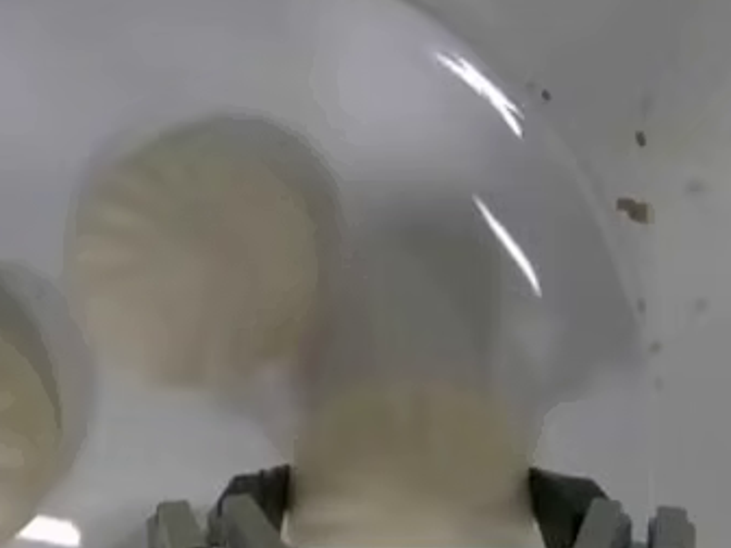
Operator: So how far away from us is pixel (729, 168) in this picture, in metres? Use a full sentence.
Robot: The z-distance from the camera to pixel (729, 168) is 0.300 metres.
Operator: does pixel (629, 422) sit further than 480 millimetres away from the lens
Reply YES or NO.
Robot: NO
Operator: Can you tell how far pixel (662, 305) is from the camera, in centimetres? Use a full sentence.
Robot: Pixel (662, 305) is at a depth of 28.7 centimetres.
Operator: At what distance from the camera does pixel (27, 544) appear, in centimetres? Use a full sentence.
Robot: Pixel (27, 544) is at a depth of 22.7 centimetres.
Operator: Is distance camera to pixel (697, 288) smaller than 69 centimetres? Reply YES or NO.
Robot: YES
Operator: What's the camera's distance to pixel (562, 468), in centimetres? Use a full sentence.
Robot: From where the picture was taken, pixel (562, 468) is about 26.0 centimetres away.
